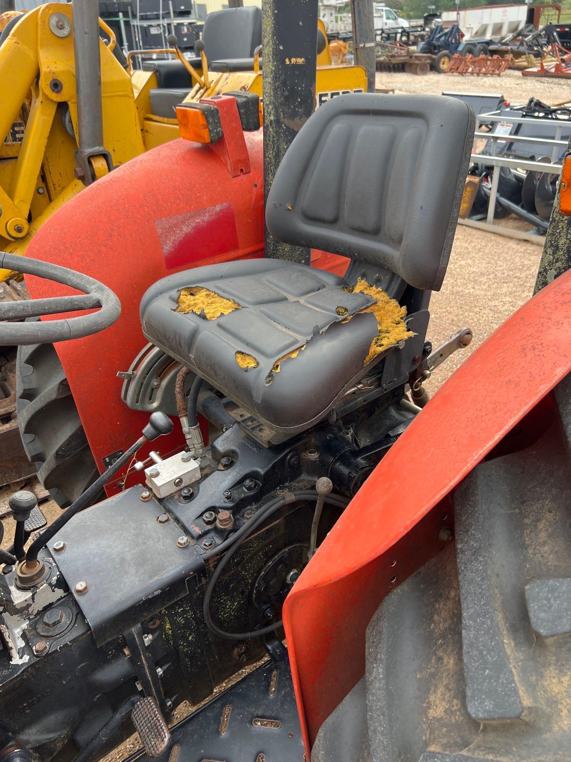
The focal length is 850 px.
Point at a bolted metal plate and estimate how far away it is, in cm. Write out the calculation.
Position in the image: (124, 561)
Opposite edges: (121, 633), (125, 490)
Size in the image = √((125 - 121)² + (633 - 490)²) = 143 px
Actual size ≈ 24.7 cm
Depth = focal length × actual size / size in the image = 850 × 24.7 / 143 = 146.8 cm
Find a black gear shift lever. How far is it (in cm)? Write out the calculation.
Position in the image: (83, 499)
Opposite edges: (18, 577), (164, 415)
Size in the image = √((164 - 18)² + (577 - 415)²) = 218 px
Actual size ≈ 36.7 cm
Depth = focal length × actual size / size in the image = 850 × 36.7 / 218 = 143.1 cm
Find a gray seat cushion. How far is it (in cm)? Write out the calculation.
Position in the image: (266, 334)
Opposite edges: (141, 304), (374, 362)
Size in the image = √((374 - 141)² + (362 - 304)²) = 240 px
Actual size ≈ 45.8 cm
Depth = focal length × actual size / size in the image = 850 × 45.8 / 240 = 162.2 cm
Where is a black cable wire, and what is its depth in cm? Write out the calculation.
Position in the image: (236, 545)
Opposite edges: (208, 628), (300, 491)
Size in the image = √((300 - 208)² + (628 - 491)²) = 165 px
Actual size ≈ 30.2 cm
Depth = focal length × actual size / size in the image = 850 × 30.2 / 165 = 155.6 cm
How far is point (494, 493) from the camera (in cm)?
109.6
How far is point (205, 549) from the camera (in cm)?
150.3
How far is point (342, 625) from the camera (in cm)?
120.1
